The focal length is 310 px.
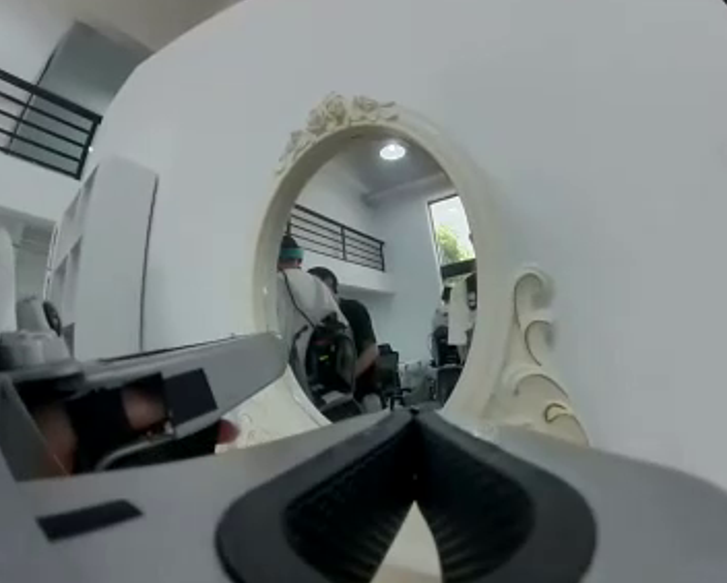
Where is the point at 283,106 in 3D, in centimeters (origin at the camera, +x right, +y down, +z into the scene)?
(-22.3, -47.8, 73.3)

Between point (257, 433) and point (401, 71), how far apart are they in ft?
2.617

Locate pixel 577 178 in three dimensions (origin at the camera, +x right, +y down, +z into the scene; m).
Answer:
(0.313, -0.163, 0.371)

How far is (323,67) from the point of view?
0.679m

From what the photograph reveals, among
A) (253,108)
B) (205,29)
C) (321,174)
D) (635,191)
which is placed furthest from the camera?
(205,29)

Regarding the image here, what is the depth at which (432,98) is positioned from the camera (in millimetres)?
508

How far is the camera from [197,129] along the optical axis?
39.09 inches

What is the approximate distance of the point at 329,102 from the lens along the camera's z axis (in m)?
0.552

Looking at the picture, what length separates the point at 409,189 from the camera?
524 millimetres

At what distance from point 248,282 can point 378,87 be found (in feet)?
1.625

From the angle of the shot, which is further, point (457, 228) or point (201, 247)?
point (201, 247)

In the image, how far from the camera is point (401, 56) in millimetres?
558

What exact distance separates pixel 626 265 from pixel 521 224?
0.537ft

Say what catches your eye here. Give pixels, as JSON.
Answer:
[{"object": "mirror", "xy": [368, 278]}]

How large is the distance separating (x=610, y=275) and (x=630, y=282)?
0.031m

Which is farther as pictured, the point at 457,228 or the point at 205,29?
the point at 205,29

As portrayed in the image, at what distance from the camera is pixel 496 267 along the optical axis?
0.378 m

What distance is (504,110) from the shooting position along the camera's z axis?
0.434m
